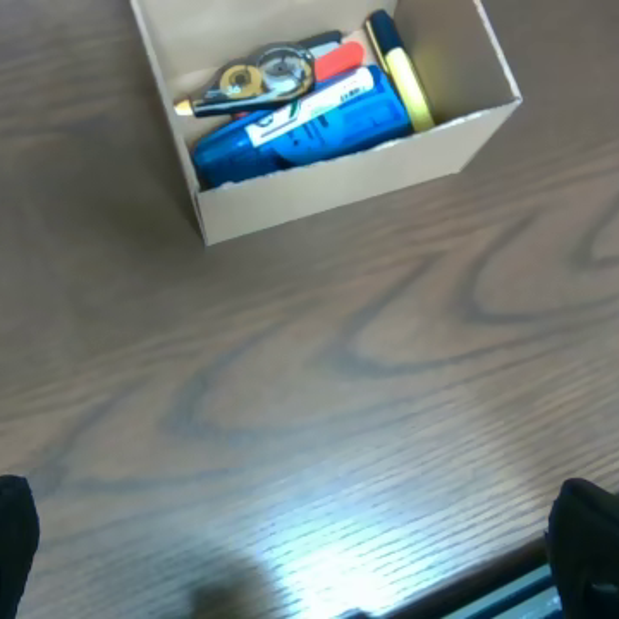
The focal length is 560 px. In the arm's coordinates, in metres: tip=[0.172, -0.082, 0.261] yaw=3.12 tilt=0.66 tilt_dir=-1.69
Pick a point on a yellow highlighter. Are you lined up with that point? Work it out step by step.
Yellow highlighter: at (384, 36)
Going straight down, the gripper lands at: (253, 445)
Gap right in the picture: about 0.087 m
Gap up in the picture: about 0.285 m
Picture right, in the arm's axes = (cos(yaw), sin(yaw)) = (cos(3.12), sin(3.12)) = (-1.000, 0.022)
Picture up, in the arm's axes = (-sin(yaw), cos(yaw)) = (-0.022, -1.000)
Move = gap right * picture right + gap up * picture up = 0.087 * (-1.000, 0.022) + 0.285 * (-0.022, -1.000) = (-0.093, -0.283) m
New position = tip + move = (0.172, -0.082) + (-0.093, -0.283) = (0.079, -0.365) m
Distance to move = sqrt((-0.093)^2 + (-0.283)^2) = 0.298 m
Lined up (within 0.02 m)? 0.298 >= 0.02, so no
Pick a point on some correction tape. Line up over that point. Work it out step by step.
Correction tape: at (262, 79)
Going straight down, the gripper lands at: (253, 445)
Gap right in the picture: about 0.000 m
Gap up in the picture: about 0.237 m
Picture right, in the arm's axes = (cos(yaw), sin(yaw)) = (cos(3.12), sin(3.12)) = (-1.000, 0.022)
Picture up, in the arm's axes = (-sin(yaw), cos(yaw)) = (-0.022, -1.000)
Move = gap right * picture right + gap up * picture up = 0.000 * (-1.000, 0.022) + 0.237 * (-0.022, -1.000) = (-0.005, -0.237) m
New position = tip + move = (0.172, -0.082) + (-0.005, -0.237) = (0.167, -0.319) m
Distance to move = sqrt((-0.005)^2 + (-0.237)^2) = 0.237 m
Lined up already (within 0.02 m)? 0.237 >= 0.02, so no
